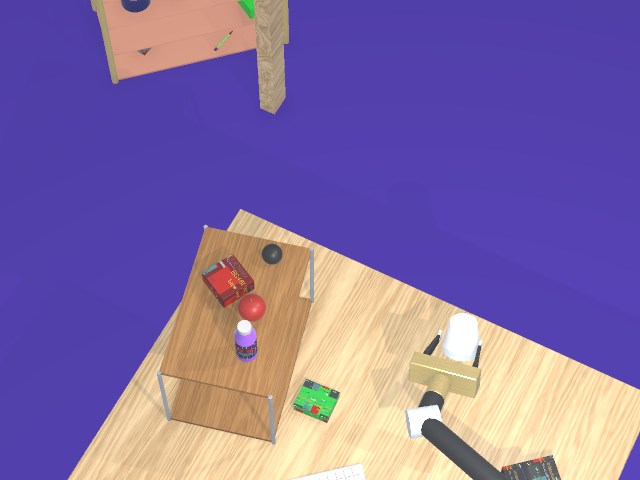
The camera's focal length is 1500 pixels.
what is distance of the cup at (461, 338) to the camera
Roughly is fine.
3.3m or so.
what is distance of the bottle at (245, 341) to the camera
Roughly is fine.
3.2m or so.
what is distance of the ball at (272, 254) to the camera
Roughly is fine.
3.3m or so.
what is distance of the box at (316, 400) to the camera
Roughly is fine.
3.5m or so.
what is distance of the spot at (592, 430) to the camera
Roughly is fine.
3.5m or so.
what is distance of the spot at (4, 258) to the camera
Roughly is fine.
4.6m or so.
